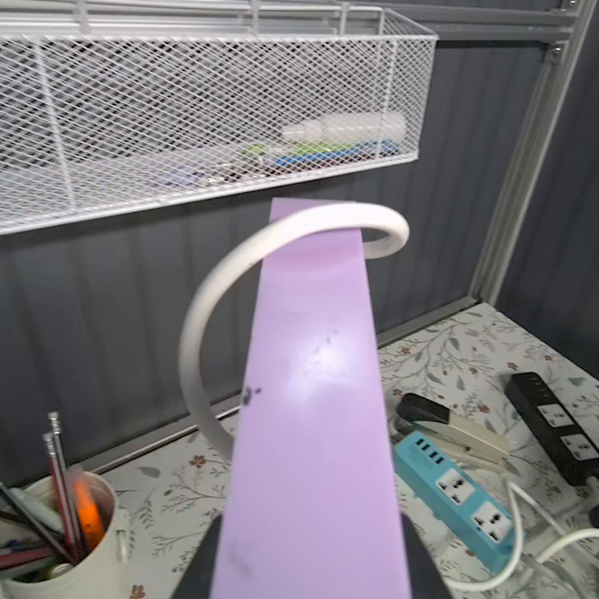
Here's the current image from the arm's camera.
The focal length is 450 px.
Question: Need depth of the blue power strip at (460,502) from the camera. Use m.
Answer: 0.508 meters.

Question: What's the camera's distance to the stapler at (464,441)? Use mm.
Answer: 574 millimeters.

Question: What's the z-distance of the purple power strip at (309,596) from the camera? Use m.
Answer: 0.065 meters.

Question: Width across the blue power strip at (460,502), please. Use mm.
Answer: 57 millimeters.

